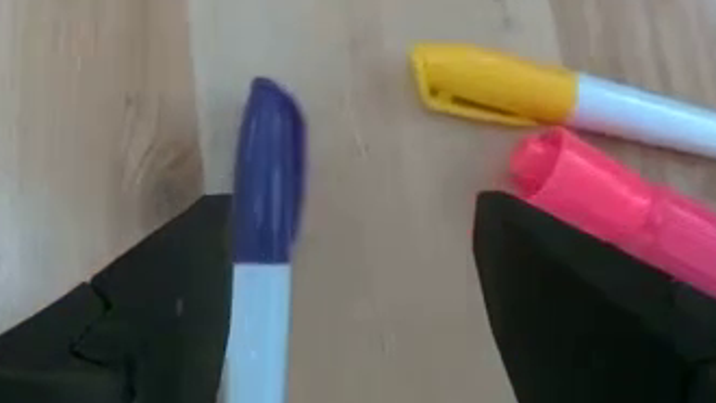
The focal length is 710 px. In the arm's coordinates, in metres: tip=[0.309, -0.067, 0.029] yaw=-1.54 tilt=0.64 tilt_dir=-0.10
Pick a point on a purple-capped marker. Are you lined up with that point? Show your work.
Purple-capped marker: pixel (259, 230)
Going straight down, the gripper lands at: (327, 251)
Error right in the picture ≈ -0.015 m
Error up in the picture ≈ 0.003 m
Picture right, in the arm's axes = (cos(yaw), sin(yaw)) = (cos(-1.54), sin(-1.54)) = (0.031, -1.000)
Picture up, in the arm's axes = (-sin(yaw), cos(yaw)) = (1.000, 0.031)
Move = error right × picture right + error up × picture up = -0.015 × (0.031, -1.000) + 0.003 × (1.000, 0.031) = (0.003, 0.015) m
New position = tip + move = (0.309, -0.067) + (0.003, 0.015) = (0.312, -0.052) m
Distance to move = √(0.003² + 0.015²) = 0.015 m
Lined up (within 0.02 m)? 0.015 < 0.02, so yes
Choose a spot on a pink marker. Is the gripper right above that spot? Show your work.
Pink marker: pixel (684, 250)
Going straight down, the gripper lands at: (327, 251)
Error right in the picture ≈ 0.075 m
Error up in the picture ≈ 0.000 m
Picture right, in the arm's axes = (cos(yaw), sin(yaw)) = (cos(-1.54), sin(-1.54)) = (0.031, -1.000)
Picture up, in the arm's axes = (-sin(yaw), cos(yaw)) = (1.000, 0.031)
Move = error right × picture right + error up × picture up = 0.075 × (0.031, -1.000) + 0.000 × (1.000, 0.031) = (0.002, -0.075) m
New position = tip + move = (0.309, -0.067) + (0.002, -0.075) = (0.311, -0.142) m
Distance to move = √(0.002² + (-0.075)²) = 0.075 m
Lined up (within 0.02 m)? 0.075 ≥ 0.02, so no
